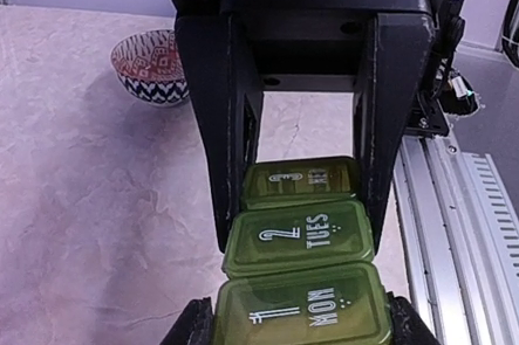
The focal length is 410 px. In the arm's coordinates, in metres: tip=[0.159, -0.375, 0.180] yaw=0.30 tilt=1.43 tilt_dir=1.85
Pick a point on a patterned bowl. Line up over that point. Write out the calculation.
Patterned bowl: at (145, 61)
Going straight down, the gripper lands at: (296, 318)
Offset right in the image ~ -0.153 m
Offset up in the image ~ 0.372 m
Image right, in the arm's axes = (cos(yaw), sin(yaw)) = (cos(0.30), sin(0.30)) = (0.955, 0.296)
Image up, in the arm's axes = (-sin(yaw), cos(yaw)) = (-0.296, 0.955)
Move = offset right * image right + offset up * image up = -0.153 * (0.955, 0.296) + 0.372 * (-0.296, 0.955) = (-0.256, 0.310) m
Target = tip + move = (0.159, -0.375) + (-0.256, 0.310) = (-0.097, -0.065) m
Length of the move = sqrt((-0.256)**2 + 0.310**2) = 0.402 m
Lined up already (within 0.02 m)? 0.402 >= 0.02, so no
